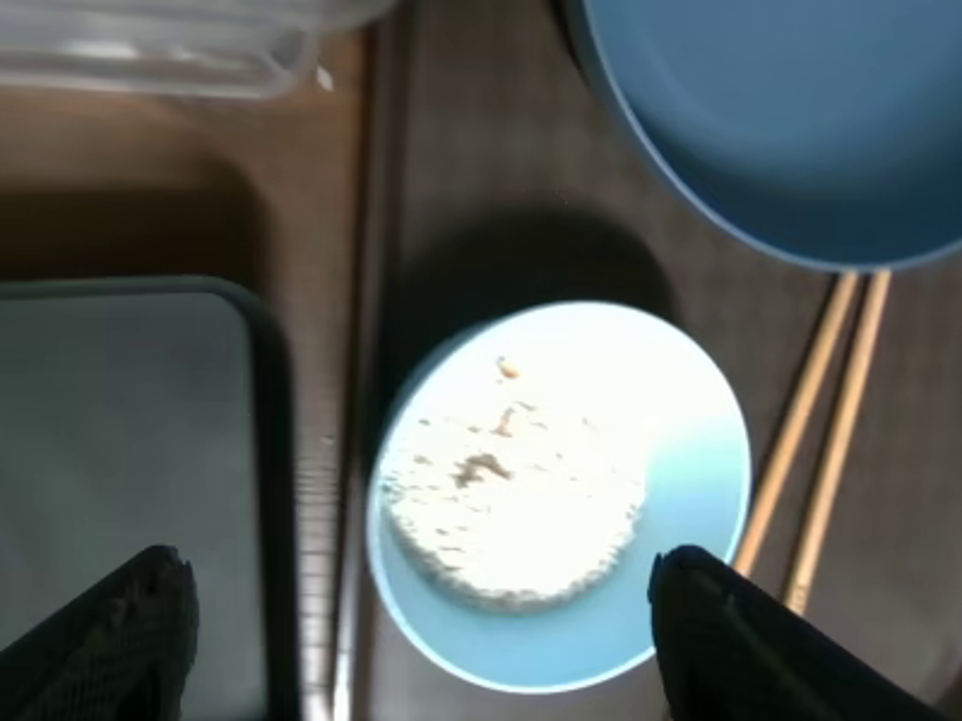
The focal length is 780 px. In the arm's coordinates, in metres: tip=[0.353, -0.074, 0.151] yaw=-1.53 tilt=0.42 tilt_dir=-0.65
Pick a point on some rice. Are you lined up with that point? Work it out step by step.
Rice: at (513, 481)
Where the gripper would land: (279, 352)
Gap right in the picture: about 0.074 m
Gap up in the picture: about -0.044 m
Picture right, in the arm's axes = (cos(yaw), sin(yaw)) = (cos(-1.53), sin(-1.53)) = (0.041, -0.999)
Picture up, in the arm's axes = (-sin(yaw), cos(yaw)) = (0.999, 0.041)
Move = gap right * picture right + gap up * picture up = 0.074 * (0.041, -0.999) + (-0.044) * (0.999, 0.041) = (-0.041, -0.076) m
Goal = tip + move = (0.353, -0.074) + (-0.041, -0.076) = (0.312, -0.150) m
Distance to move = sqrt((-0.041)^2 + (-0.076)^2) = 0.086 m
Lined up (within 0.02 m)? 0.086 >= 0.02, so no
